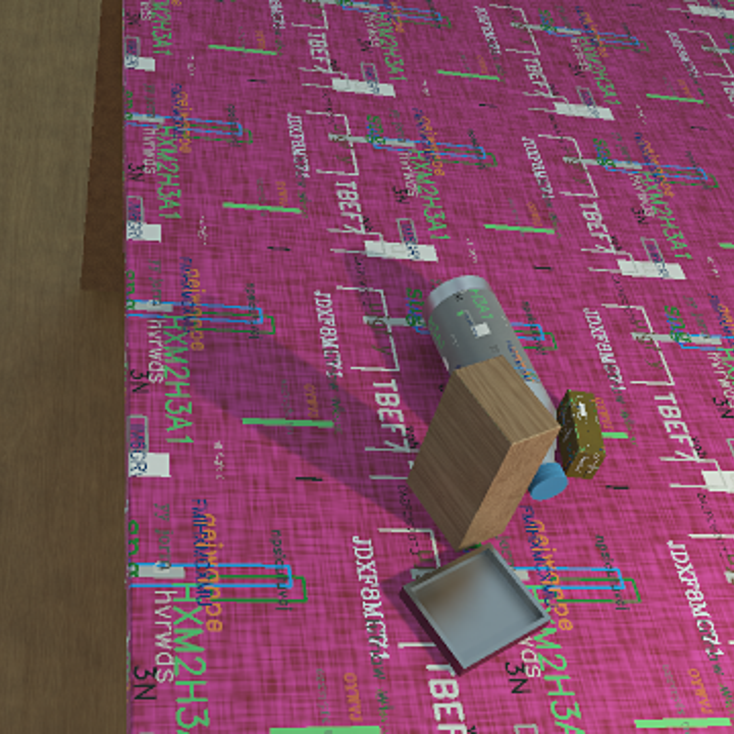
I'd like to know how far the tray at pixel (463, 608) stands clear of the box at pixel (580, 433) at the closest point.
109 mm
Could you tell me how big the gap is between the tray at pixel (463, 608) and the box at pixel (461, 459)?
7 mm
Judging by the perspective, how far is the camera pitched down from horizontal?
46 deg
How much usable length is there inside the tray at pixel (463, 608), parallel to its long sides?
75 mm
